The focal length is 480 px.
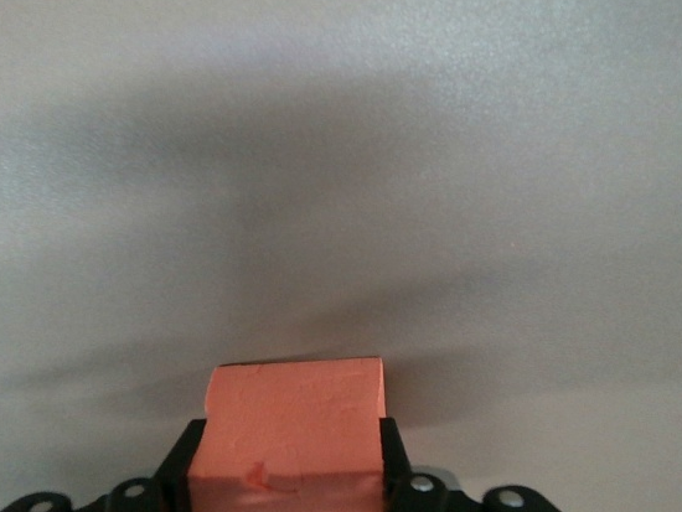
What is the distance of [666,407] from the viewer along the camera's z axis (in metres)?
0.18

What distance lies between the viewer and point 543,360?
174 millimetres

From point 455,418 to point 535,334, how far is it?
4.4 cm

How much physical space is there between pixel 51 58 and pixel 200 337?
10.3 centimetres

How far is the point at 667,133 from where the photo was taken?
0.15m

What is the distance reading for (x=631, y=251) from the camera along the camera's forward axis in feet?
0.53

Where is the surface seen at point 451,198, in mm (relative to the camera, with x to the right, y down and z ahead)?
(36, -18, 157)

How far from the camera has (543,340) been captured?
0.17m

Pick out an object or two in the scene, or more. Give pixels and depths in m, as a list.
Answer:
- orange block (294, 443): 0.136 m

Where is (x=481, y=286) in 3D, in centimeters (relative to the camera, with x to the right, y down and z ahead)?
(4.8, 1.1, 16.6)

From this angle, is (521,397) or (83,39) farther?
(521,397)

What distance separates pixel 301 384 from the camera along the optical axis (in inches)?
6.30

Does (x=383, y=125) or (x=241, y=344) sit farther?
(x=241, y=344)

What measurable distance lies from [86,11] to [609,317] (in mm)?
196

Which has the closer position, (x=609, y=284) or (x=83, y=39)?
(x=83, y=39)

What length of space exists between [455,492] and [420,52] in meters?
0.12

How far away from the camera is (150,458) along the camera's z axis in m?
0.19

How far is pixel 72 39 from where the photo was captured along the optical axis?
0.14 m
